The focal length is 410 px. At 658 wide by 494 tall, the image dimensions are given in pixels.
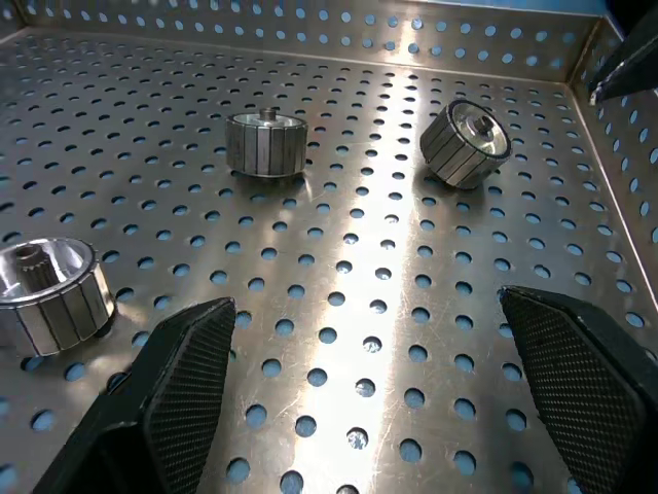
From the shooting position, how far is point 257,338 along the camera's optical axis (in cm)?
13.6

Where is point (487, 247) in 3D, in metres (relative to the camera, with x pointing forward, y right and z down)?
(0.172, 0.068, -0.001)

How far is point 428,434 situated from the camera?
11.6cm

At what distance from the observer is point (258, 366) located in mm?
128

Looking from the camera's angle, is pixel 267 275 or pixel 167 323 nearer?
pixel 167 323

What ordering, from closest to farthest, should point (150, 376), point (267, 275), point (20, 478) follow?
1. point (150, 376)
2. point (20, 478)
3. point (267, 275)

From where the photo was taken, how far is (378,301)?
0.494 feet

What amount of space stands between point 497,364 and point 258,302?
0.085 metres

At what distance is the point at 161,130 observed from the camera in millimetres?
222

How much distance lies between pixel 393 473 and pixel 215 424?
53 millimetres

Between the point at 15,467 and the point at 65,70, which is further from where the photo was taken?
the point at 65,70

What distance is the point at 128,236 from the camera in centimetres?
16.7

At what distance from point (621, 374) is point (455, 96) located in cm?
23.6

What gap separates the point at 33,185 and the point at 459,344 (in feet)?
0.663

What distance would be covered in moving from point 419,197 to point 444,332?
7.5cm

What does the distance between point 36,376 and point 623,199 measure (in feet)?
0.826

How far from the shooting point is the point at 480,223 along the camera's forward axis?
181 millimetres

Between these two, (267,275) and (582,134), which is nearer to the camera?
(267,275)

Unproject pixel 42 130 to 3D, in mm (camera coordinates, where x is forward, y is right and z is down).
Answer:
(217, -156, -65)

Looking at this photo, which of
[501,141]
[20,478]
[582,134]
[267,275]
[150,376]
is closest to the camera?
[150,376]

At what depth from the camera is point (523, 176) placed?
0.689 feet

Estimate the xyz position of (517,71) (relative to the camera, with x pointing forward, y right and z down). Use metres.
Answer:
(0.281, 0.134, -0.126)

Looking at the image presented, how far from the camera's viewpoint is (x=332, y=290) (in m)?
0.152
